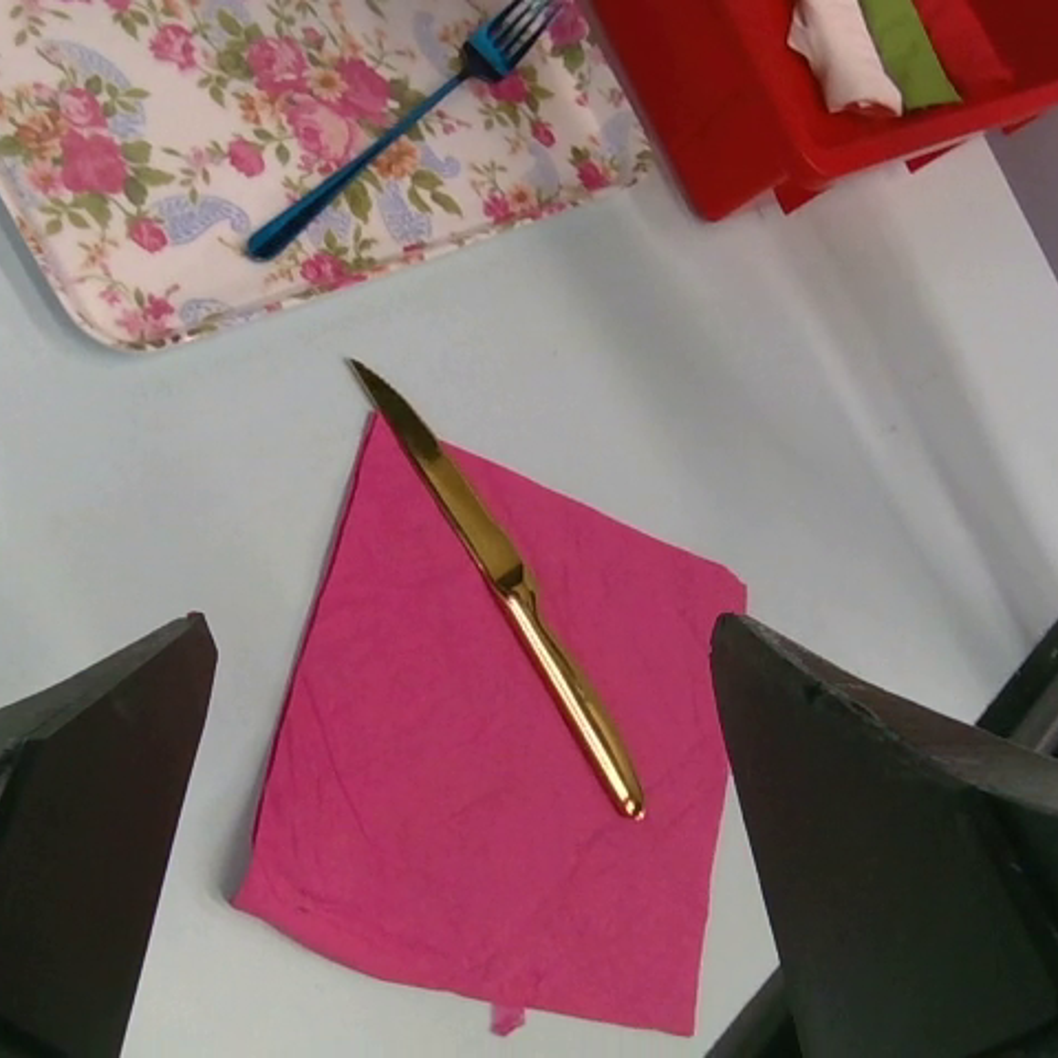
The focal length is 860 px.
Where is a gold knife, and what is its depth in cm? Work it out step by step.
Position in the image: (472, 523)
Edges: (391, 388), (643, 805)
Size in pixels = sqrt((643 - 391)**2 + (805 - 388)**2) = 487 px
Physical size ~ 20.0 cm
Distance = focal length * physical size / size in pixels = 860 * 20.0 / 487 = 35.3 cm
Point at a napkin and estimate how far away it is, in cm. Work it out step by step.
Position in the image: (444, 847)
Edges: (452, 989), (594, 512)
Size in pixels = sqrt((594 - 452)**2 + (989 - 512)**2) = 498 px
Physical size ~ 19.7 cm
Distance = focal length * physical size / size in pixels = 860 * 19.7 / 498 = 34.0 cm
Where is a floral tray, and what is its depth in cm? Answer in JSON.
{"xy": [139, 131], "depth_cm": 31.6}
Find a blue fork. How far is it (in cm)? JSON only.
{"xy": [501, 42], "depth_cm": 40.3}
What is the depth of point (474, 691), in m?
0.333
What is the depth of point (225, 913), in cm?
27.5
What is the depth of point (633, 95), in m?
0.454
